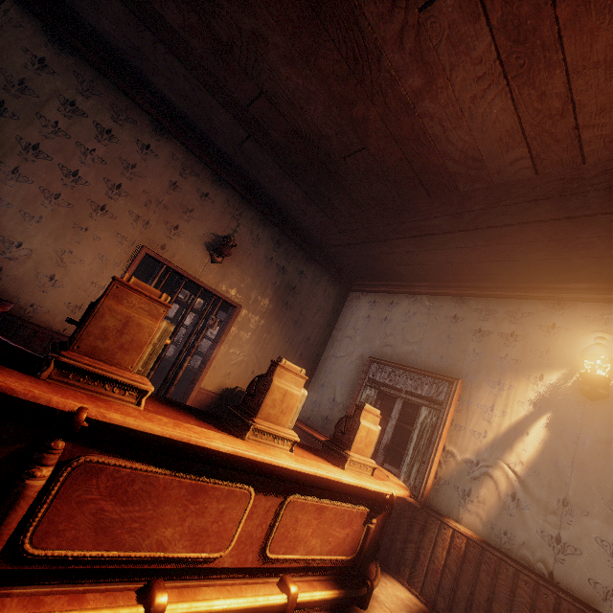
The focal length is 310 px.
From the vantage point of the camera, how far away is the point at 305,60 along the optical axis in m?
2.66

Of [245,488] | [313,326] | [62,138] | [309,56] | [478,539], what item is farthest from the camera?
[313,326]

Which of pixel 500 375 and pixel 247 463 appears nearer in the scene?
pixel 247 463

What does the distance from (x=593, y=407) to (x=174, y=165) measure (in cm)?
571

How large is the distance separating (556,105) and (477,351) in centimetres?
292

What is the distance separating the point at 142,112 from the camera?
3.94 meters

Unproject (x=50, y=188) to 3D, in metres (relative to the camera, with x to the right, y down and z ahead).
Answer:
(-2.87, -1.32, 3.43)

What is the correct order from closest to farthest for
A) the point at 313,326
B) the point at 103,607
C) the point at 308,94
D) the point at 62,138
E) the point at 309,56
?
1. the point at 103,607
2. the point at 309,56
3. the point at 308,94
4. the point at 62,138
5. the point at 313,326

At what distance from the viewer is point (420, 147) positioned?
2.93m

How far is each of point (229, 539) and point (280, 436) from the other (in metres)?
0.67

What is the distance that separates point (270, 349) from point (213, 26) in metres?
4.21

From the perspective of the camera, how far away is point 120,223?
12.7 feet

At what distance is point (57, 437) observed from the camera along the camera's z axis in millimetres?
1322

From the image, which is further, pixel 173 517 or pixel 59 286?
pixel 59 286

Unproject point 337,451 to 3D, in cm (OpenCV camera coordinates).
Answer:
(29, 135, 285)

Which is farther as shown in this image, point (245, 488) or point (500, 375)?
point (500, 375)

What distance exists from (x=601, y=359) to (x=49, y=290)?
5934mm

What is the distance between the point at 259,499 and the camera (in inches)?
79.4

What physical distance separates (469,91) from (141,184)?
3.77 metres

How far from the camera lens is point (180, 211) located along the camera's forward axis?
4309 mm

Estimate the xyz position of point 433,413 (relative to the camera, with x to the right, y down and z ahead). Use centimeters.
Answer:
(171, 144, 413)

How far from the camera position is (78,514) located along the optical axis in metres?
1.38

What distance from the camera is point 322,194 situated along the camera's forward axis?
427cm
